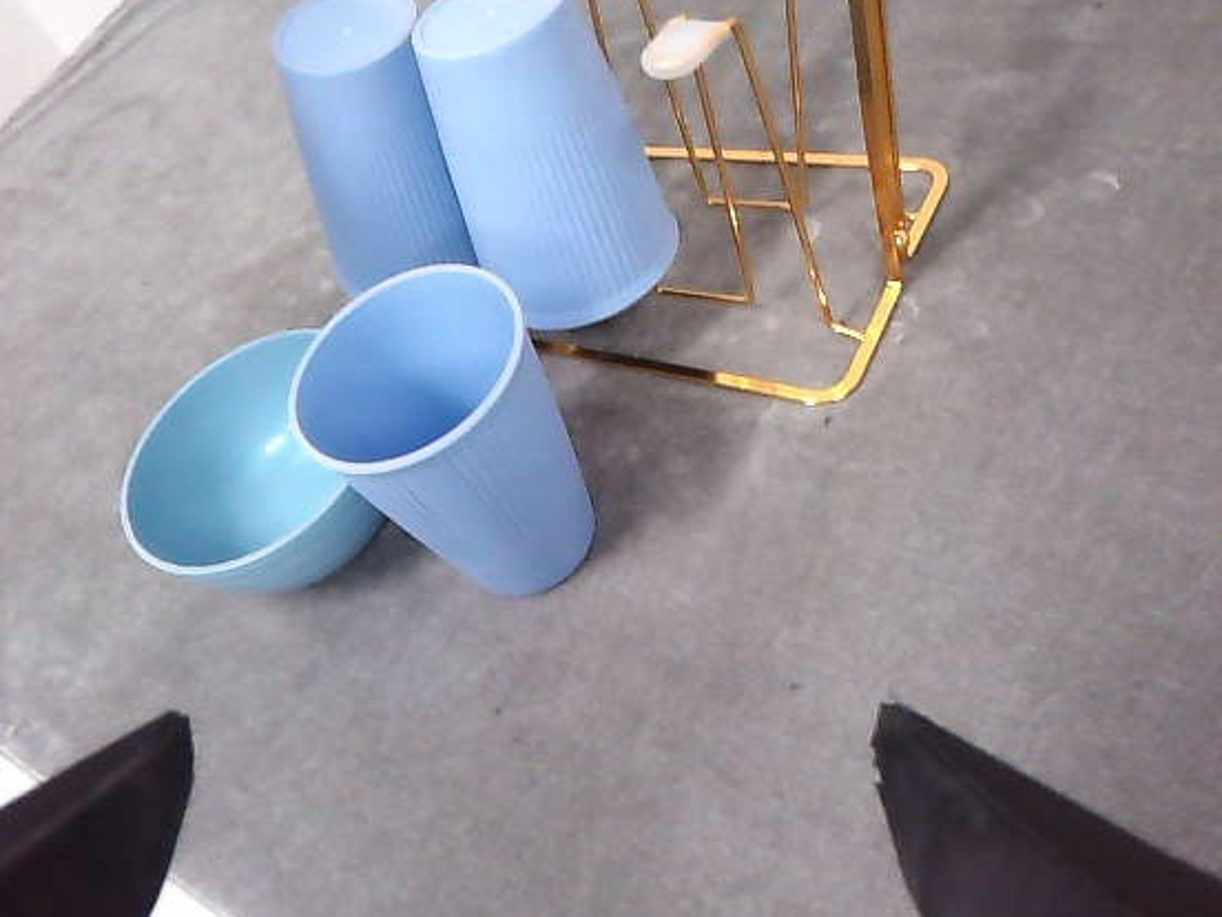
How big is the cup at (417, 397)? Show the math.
Actual size ≈ 11.7 cm
Edges: (376, 289), (492, 591)
Size in the image = √((492 - 376)² + (591 - 289)²) = 324 px
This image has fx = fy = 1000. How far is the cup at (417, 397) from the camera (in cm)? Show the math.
Depth = focal length × actual size / size in the image = 1000 × 11.7 / 324 = 36.1 cm
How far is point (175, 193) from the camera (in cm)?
66.4
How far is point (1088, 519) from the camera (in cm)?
31.5
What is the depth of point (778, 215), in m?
0.44
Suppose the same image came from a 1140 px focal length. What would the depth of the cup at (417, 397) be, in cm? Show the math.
Depth = focal length × actual size / size in the image = 1140 × 11.7 / 324 = 41.2 cm
